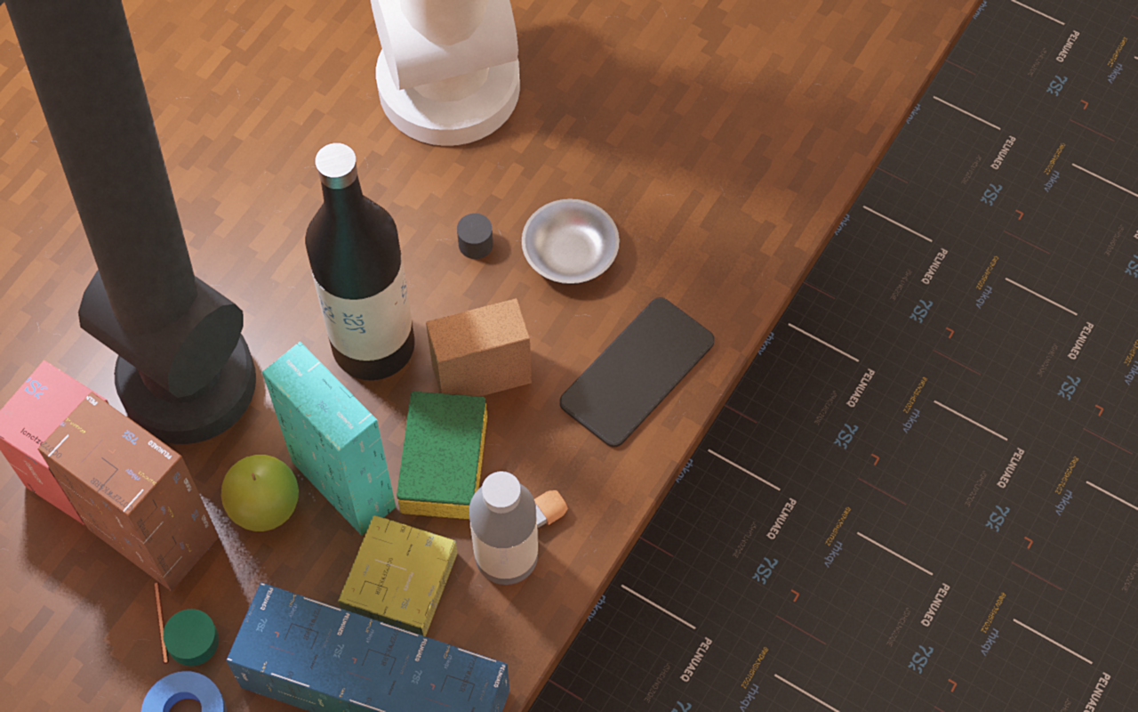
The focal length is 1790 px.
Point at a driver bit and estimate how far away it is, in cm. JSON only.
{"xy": [161, 621], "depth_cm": 150.4}
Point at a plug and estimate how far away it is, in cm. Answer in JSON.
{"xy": [549, 507], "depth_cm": 153.7}
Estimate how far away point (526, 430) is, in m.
1.590
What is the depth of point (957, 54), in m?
2.543
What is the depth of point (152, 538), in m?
1.429
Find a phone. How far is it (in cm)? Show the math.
Pixel: (637, 372)
Endpoints: (609, 345), (665, 397)
Size in the image = √((665 − 609)² + (397 − 345)²) = 76 px
Physical size ≈ 7.1 cm
Depth = focal length × physical size ÷ size in the image = 1790 × 7.1 ÷ 76 = 167.2 cm
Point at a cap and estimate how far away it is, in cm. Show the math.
Pixel: (475, 236)
Endpoints: (475, 214), (475, 258)
Size in the image = 258 − 214 = 44 px
Physical size ≈ 4.1 cm
Depth = focal length × physical size ÷ size in the image = 1790 × 4.1 ÷ 44 = 166.8 cm
